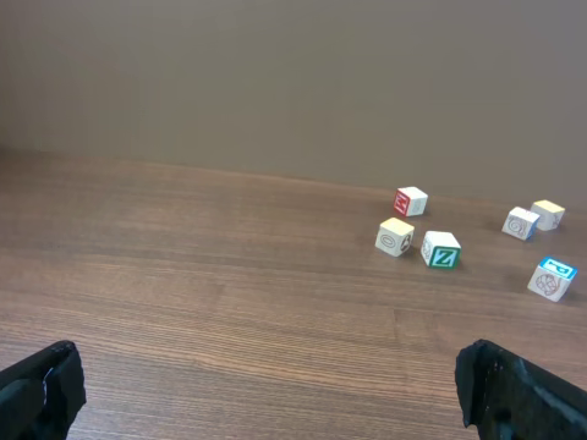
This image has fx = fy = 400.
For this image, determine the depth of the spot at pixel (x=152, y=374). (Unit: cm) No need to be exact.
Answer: 29
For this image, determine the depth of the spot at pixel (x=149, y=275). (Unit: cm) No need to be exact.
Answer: 39
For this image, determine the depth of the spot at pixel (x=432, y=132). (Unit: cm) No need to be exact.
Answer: 58
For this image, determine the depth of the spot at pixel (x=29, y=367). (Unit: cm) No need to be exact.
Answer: 8
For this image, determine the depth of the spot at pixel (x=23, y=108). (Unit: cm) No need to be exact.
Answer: 61
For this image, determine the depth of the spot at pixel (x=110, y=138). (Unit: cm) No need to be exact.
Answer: 63
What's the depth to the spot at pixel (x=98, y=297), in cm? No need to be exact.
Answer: 35
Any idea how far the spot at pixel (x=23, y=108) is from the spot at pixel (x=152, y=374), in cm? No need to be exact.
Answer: 54
